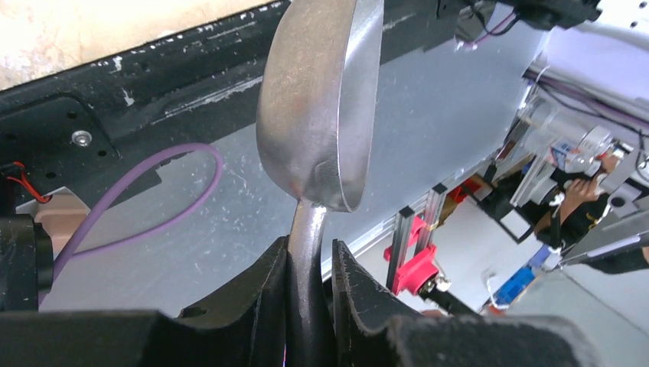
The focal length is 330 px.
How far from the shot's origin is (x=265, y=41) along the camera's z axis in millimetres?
318

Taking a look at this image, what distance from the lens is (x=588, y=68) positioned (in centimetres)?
64.9

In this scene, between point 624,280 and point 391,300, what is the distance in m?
3.487

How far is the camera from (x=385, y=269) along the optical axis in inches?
39.42

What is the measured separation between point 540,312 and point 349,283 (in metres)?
3.402

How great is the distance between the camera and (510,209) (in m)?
2.046

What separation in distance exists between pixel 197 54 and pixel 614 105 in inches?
29.90

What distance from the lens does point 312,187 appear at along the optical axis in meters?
0.120

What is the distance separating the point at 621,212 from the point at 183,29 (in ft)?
2.927

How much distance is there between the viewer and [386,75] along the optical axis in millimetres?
450

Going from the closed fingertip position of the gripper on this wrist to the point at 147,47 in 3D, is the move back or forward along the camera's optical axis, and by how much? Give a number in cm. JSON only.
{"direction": "forward", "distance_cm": 11.3}

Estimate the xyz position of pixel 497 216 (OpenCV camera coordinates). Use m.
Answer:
(1.079, 0.196, 2.108)

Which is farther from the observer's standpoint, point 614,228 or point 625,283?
point 625,283

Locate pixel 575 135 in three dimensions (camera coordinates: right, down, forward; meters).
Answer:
(0.575, -0.119, 0.762)

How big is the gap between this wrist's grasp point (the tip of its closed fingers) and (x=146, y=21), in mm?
227

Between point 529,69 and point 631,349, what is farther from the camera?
point 631,349

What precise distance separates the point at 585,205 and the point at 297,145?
1623mm

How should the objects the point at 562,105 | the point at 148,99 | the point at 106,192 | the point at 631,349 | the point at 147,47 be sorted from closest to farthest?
the point at 147,47 → the point at 148,99 → the point at 106,192 → the point at 562,105 → the point at 631,349

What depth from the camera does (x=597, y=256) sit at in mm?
588

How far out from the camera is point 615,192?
0.715 metres

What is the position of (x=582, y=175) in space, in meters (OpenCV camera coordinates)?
(1.004, -0.043, 1.294)

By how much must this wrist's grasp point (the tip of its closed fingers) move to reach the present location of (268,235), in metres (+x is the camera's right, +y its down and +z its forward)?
(-0.087, 0.051, 0.362)

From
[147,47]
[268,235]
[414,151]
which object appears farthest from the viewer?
[414,151]

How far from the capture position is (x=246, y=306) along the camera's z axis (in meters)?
0.071

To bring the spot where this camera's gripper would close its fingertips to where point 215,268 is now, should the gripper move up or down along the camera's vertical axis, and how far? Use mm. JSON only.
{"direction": "down", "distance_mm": 97}

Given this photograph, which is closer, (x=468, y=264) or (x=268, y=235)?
(x=268, y=235)

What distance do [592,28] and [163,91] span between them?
0.464 meters
